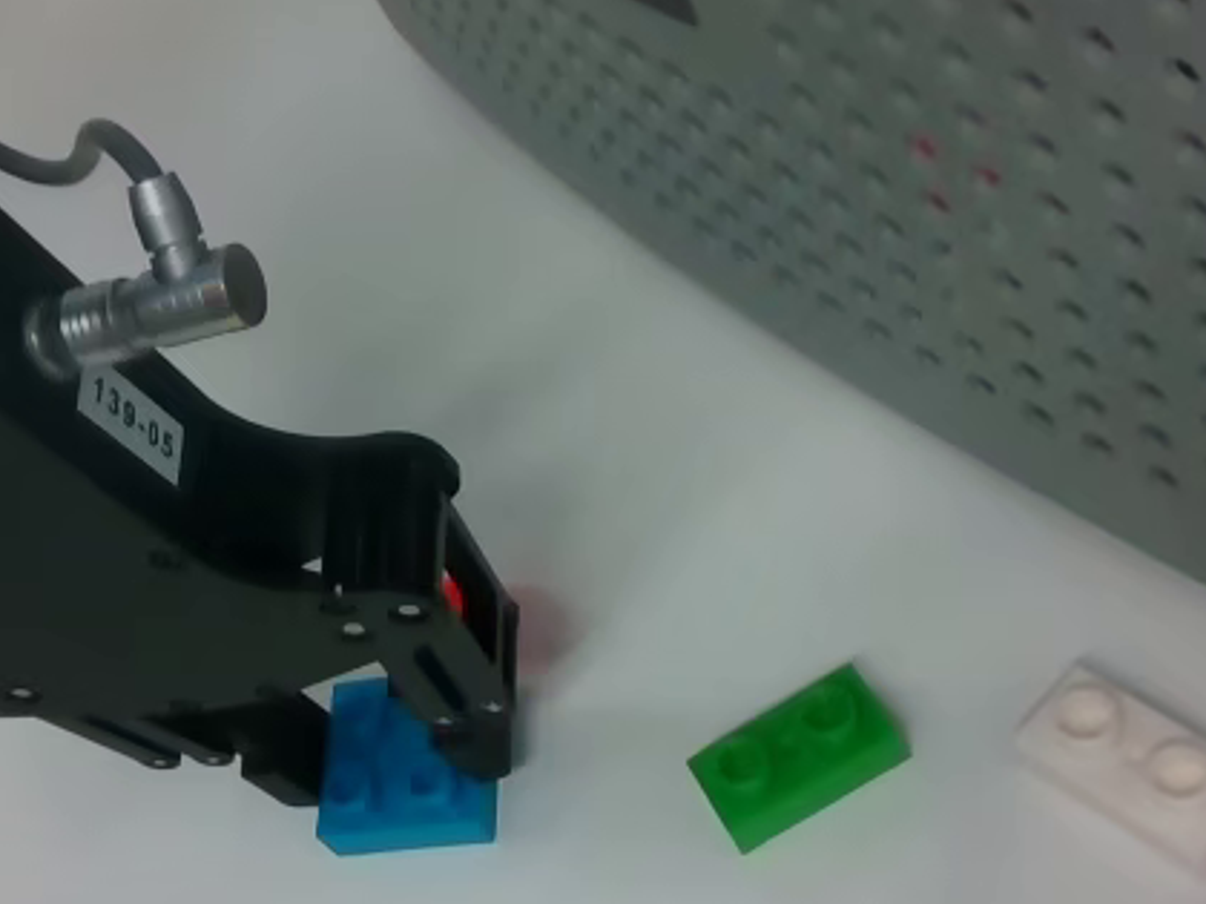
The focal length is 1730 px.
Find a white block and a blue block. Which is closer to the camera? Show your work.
White block: pixel (1089, 738), depth ≈ 25.8 cm
Blue block: pixel (394, 796), depth ≈ 29.7 cm
Depths: 25.8 < 29.7
Closer: white block
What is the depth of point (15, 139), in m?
0.463
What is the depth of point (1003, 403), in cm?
25.8
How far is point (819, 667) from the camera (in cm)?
29.0
